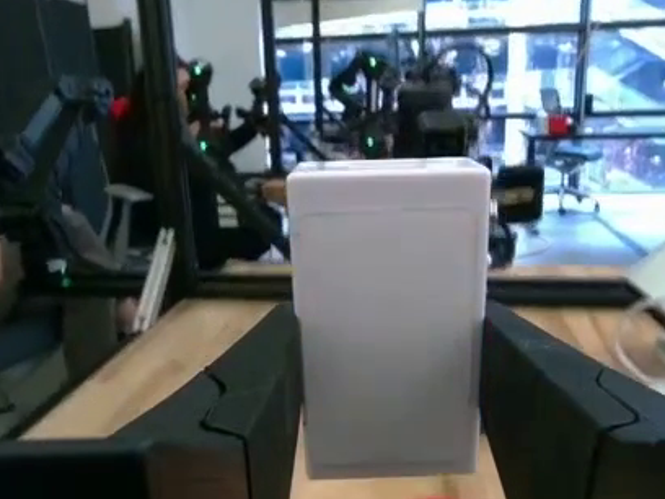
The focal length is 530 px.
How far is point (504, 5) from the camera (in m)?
3.912
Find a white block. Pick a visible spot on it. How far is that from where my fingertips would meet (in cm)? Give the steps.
Where the fingertips would meet: pixel (397, 330), depth ≈ 10.9 cm
White block: pixel (390, 217), depth ≈ 9.0 cm
Forward = object depth - fingertip depth = 9.0 - 10.9 = -1.9 cm
Right of the fingertips ≈ -0.3 cm
Down from the fingertips ≈ -2.2 cm
Straight-line distance = √(forward² + right² + down²) = √((-1.9)² + (-0.3)² + (-2.2)²) = 2.9 cm
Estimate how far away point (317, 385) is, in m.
0.098
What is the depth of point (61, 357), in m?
1.610
